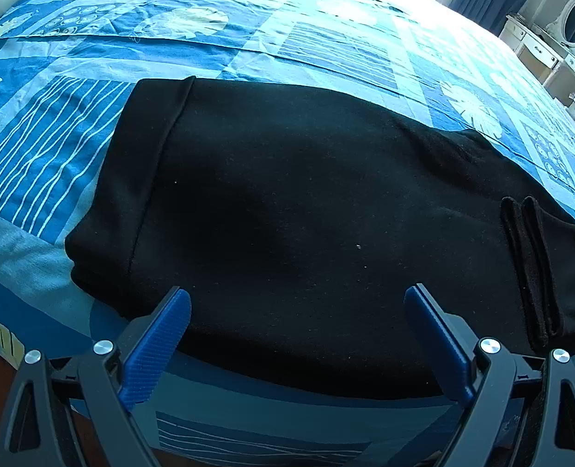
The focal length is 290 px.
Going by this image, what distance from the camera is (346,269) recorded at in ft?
0.433

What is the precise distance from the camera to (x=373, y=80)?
27.6cm

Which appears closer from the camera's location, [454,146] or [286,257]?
[286,257]

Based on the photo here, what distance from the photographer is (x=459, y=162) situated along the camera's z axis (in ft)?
0.652

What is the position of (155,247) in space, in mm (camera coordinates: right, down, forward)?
(-60, 7, 120)

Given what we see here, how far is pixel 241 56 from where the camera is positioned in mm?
251

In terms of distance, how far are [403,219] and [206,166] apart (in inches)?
4.43

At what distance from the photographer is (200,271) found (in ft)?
0.395

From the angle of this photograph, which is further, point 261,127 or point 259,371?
point 261,127

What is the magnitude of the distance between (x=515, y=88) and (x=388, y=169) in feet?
2.336

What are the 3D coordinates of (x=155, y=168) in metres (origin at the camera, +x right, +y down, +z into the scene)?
(-0.069, -0.033, 0.134)

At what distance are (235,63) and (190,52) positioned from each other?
5.6cm

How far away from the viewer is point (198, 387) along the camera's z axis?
0.407ft

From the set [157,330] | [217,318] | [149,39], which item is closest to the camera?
[157,330]

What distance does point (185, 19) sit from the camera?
0.937 ft

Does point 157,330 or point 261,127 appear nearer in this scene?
point 157,330

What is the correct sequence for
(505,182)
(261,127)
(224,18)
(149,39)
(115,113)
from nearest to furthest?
1. (261,127)
2. (115,113)
3. (505,182)
4. (149,39)
5. (224,18)

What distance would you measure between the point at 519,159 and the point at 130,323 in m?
0.450

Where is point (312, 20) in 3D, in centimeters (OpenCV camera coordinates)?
(3.6, -32.7, 34.7)

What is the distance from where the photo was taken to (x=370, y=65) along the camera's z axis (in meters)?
0.297

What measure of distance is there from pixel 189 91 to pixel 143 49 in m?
0.164

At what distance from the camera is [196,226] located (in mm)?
127
